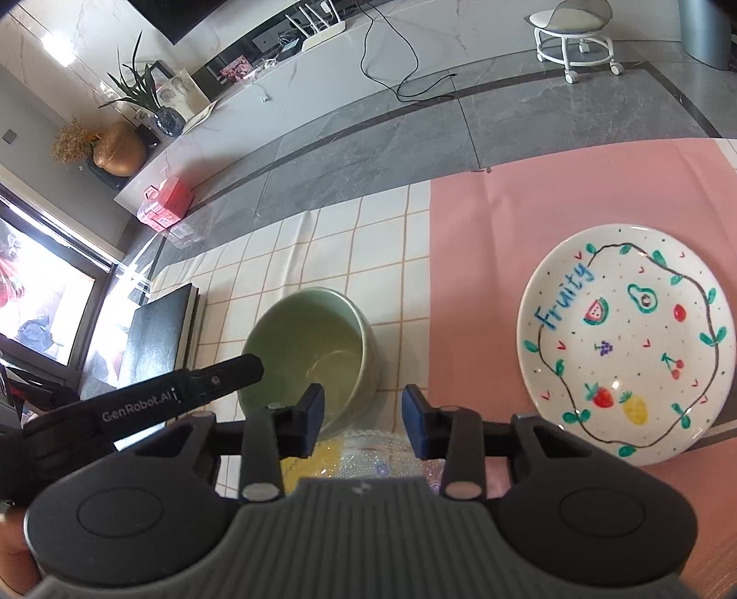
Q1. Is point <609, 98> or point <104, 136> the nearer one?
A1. Weighing point <609, 98> against point <104, 136> for camera distance, the nearer is point <609, 98>.

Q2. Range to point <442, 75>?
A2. The z-distance from the camera to point <442, 75> is 1030 mm.

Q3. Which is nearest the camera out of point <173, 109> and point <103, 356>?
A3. Looking at point <173, 109> and point <103, 356>, the camera sits closer to point <173, 109>.

